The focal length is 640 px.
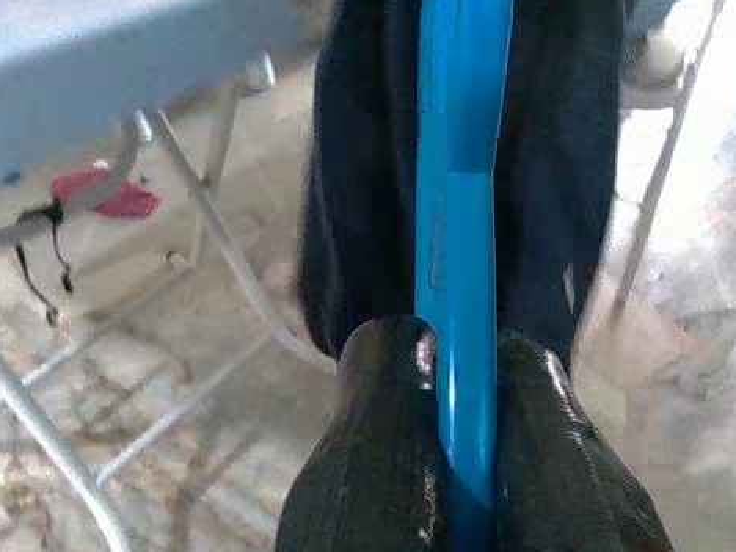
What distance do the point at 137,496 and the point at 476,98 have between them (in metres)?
0.942

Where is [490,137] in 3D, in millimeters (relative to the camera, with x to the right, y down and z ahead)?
(15, -17, 80)

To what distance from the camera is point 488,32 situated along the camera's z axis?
77 millimetres

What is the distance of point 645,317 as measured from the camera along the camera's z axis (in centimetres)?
114.0

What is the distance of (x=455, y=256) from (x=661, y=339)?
3.777ft

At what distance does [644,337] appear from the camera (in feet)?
3.606

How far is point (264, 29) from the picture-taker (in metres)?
0.317

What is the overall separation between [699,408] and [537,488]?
42.40 inches

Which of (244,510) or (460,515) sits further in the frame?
(244,510)

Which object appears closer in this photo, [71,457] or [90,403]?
[71,457]

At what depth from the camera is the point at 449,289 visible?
73 millimetres

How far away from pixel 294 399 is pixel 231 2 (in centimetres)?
78.1

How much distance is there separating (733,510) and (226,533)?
2.317 feet

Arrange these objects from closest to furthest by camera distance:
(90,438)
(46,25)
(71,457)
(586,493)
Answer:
(586,493), (46,25), (71,457), (90,438)

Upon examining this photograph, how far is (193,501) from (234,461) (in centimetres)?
7.7

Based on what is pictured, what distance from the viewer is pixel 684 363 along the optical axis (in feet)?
3.477

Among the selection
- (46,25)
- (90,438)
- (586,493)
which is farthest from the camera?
(90,438)

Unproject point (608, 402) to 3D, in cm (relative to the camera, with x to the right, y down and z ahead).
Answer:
(38.6, 20.2, 99.3)

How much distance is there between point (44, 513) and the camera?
88.2cm

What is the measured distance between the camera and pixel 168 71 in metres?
0.281

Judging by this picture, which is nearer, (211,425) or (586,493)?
(586,493)

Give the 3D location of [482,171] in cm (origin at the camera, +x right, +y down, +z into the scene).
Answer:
(1.4, -1.3, 8.0)

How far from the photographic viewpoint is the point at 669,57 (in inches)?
40.76
